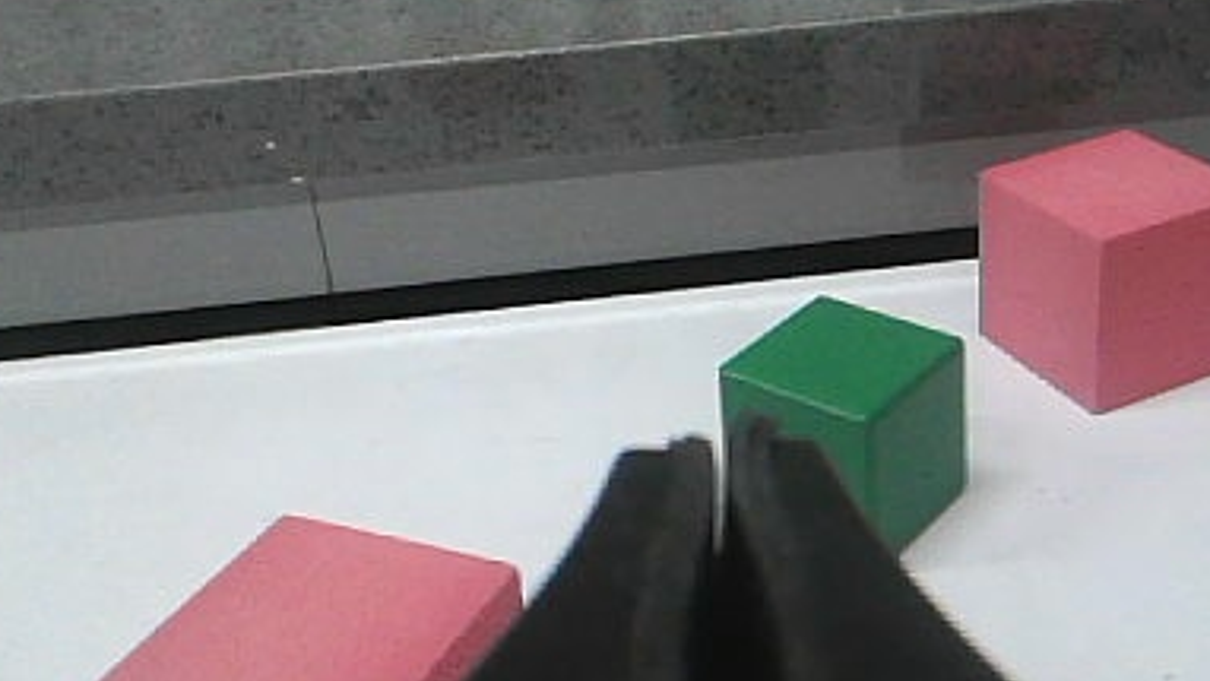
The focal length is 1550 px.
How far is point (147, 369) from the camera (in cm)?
53.9
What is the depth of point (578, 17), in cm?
55.7
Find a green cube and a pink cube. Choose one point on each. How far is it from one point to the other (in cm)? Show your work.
Green cube: at (856, 381), depth ≈ 40.4 cm
Pink cube: at (1116, 239), depth ≈ 44.7 cm
Difference across the image ≈ 8.6 cm
Depth difference = 44.7 - 40.4 = 4.3 cm
Straight-line distance = √(difference across the image² + depth difference²) = √(8.6² + 4.3²) = 9.6 cm
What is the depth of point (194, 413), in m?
0.510
